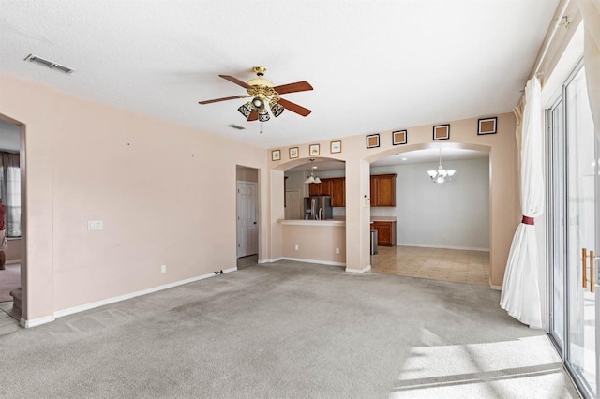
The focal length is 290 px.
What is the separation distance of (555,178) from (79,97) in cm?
579

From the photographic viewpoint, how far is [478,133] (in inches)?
190

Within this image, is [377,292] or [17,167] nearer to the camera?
[377,292]

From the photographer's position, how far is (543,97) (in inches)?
116

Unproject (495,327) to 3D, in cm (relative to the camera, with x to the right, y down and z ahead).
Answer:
(217, 142, 323)

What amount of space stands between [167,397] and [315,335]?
1494 mm

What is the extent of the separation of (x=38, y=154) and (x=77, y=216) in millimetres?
878

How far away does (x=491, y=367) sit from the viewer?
246 centimetres

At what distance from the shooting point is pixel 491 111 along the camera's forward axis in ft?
15.0

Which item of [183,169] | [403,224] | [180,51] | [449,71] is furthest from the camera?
[403,224]

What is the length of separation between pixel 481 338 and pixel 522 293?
2.41 ft

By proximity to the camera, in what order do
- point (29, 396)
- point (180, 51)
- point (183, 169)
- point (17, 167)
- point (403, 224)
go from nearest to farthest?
point (29, 396) < point (180, 51) < point (183, 169) < point (17, 167) < point (403, 224)

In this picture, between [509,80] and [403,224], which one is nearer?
[509,80]

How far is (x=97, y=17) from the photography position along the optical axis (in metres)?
2.22

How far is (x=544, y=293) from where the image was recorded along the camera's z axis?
3123mm

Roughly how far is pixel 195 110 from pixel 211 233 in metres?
2.44

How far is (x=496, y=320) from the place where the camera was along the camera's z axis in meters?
3.40

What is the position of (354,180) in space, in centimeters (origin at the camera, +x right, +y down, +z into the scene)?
(115, -40, 608)

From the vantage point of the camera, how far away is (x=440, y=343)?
2.89 meters

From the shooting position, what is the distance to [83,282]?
3.90m

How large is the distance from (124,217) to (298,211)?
7051 millimetres

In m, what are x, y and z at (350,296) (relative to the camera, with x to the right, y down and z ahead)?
(0.76, 1.48, 4.42)

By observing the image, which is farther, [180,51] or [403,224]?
[403,224]
